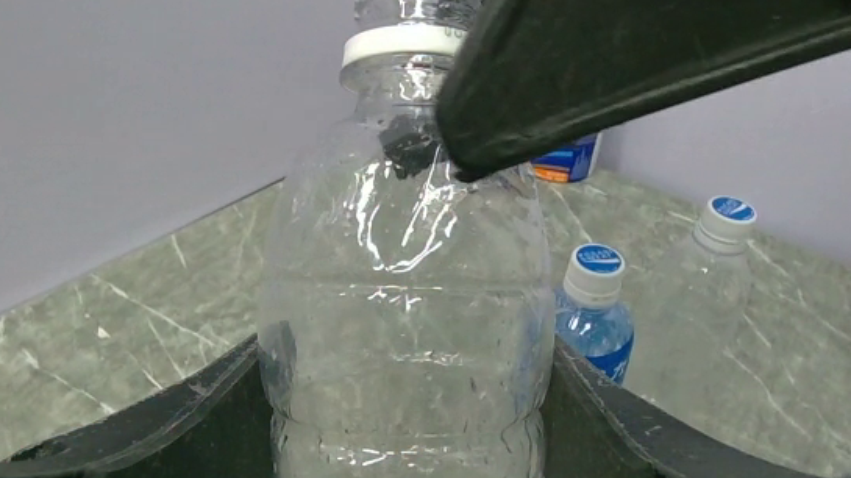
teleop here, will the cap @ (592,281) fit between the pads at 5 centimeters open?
Yes

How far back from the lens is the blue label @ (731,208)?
36.9 centimeters, roughly.

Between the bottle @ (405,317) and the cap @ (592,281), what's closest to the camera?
The bottle is closest.

